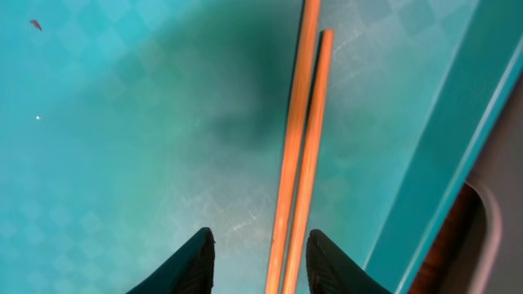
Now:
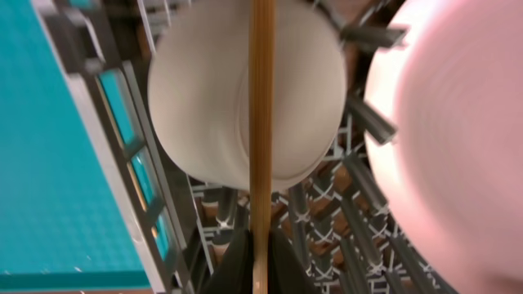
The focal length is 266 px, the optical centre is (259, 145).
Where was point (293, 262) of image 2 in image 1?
on the gripper
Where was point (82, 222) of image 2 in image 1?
out of view
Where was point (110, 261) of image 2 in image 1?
out of view
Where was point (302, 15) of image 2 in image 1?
out of view
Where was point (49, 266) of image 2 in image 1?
out of view
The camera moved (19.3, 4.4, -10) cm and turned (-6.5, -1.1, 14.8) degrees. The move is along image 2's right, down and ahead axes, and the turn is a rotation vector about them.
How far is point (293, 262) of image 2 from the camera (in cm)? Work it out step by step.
Same point in image 1: it moves with the camera, so can't triangulate
Estimated depth ≈ 6.8 cm
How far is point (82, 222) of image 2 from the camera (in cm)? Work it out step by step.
Same point in image 1: out of view, so can't triangulate
Estimated depth ≈ 29.3 cm
